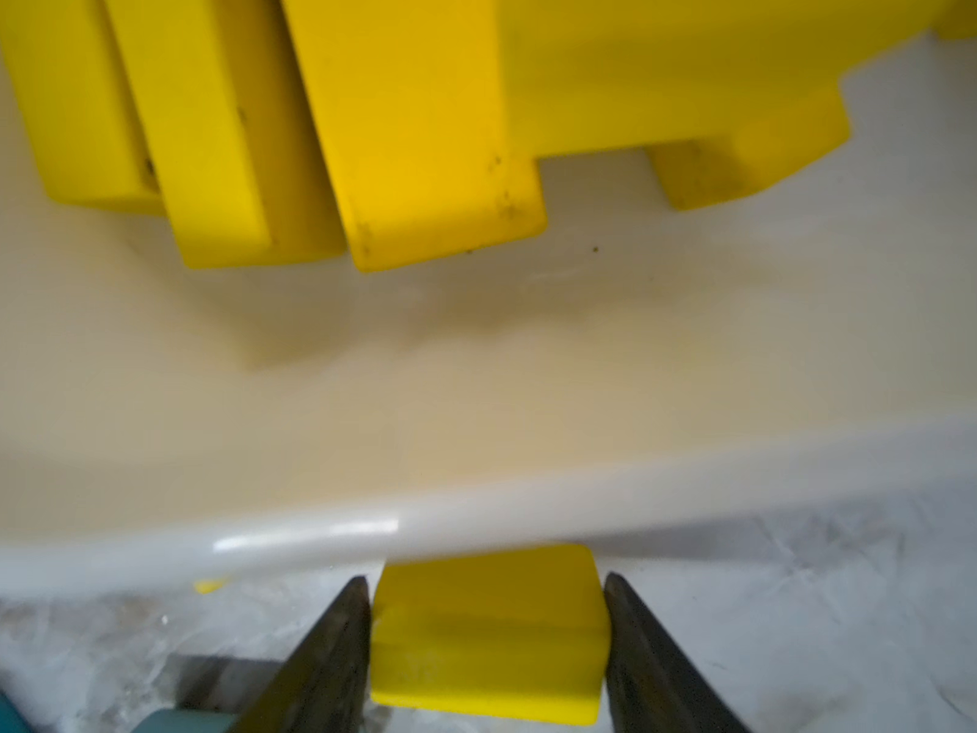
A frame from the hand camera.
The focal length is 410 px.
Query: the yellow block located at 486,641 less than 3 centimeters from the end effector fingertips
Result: Yes.
